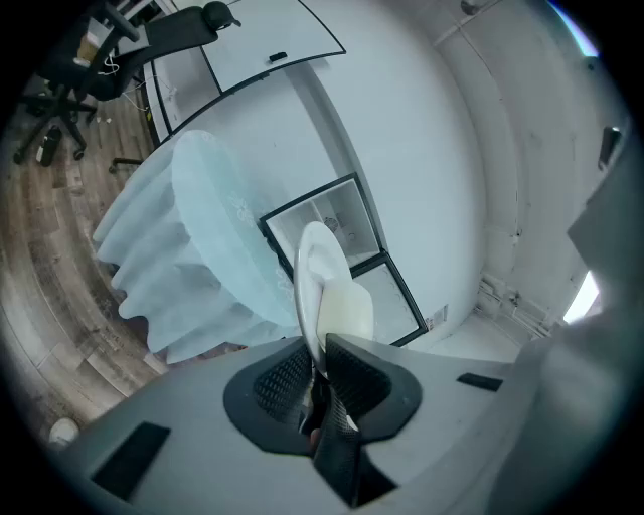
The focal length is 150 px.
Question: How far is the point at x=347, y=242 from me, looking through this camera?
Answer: 89.6 centimetres.

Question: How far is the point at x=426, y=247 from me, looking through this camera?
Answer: 135.3 centimetres.

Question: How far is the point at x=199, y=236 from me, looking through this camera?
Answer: 25.6 centimetres.

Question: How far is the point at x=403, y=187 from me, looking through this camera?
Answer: 110.1 centimetres.

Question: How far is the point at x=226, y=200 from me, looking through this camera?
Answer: 43.3 centimetres.

